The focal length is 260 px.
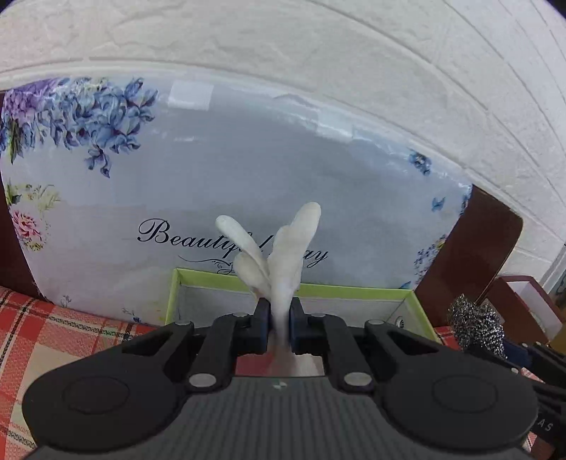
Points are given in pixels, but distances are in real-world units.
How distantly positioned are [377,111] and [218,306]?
241 millimetres

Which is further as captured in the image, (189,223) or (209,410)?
(189,223)

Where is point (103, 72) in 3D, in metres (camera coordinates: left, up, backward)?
(0.133, 0.126, -0.135)

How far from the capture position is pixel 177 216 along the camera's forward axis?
19.9 centimetres

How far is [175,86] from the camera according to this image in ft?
0.485

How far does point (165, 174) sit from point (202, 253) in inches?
3.09

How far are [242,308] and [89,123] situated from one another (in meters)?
0.223

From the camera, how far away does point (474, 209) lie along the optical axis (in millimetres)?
251

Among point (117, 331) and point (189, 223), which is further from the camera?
point (117, 331)

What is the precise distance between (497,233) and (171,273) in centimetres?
42.8

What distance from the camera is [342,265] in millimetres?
260

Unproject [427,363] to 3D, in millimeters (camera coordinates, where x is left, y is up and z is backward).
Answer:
(-43, -36, -62)

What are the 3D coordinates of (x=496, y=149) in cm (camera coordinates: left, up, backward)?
(-27.1, 11.3, -22.9)

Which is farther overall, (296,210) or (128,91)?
(296,210)

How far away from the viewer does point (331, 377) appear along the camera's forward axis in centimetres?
6.2

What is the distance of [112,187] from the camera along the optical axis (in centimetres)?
17.2

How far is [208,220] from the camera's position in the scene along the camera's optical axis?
206 millimetres

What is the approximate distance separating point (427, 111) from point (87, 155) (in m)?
0.295

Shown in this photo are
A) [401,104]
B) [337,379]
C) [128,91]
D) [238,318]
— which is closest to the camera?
[337,379]

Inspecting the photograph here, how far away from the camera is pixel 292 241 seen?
15.0cm

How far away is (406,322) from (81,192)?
0.374m

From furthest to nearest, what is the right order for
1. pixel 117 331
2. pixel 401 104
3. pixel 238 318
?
pixel 117 331
pixel 401 104
pixel 238 318

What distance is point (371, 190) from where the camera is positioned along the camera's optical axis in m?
0.214
